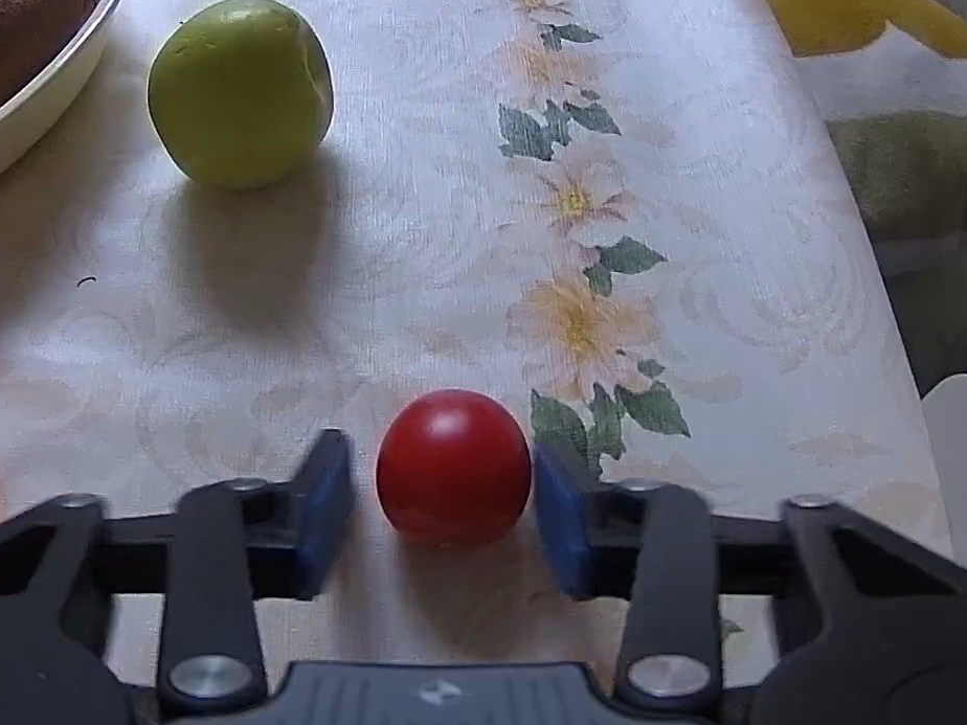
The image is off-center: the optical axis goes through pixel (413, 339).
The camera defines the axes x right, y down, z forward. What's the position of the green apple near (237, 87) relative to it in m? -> (-0.048, -0.043, 0.182)
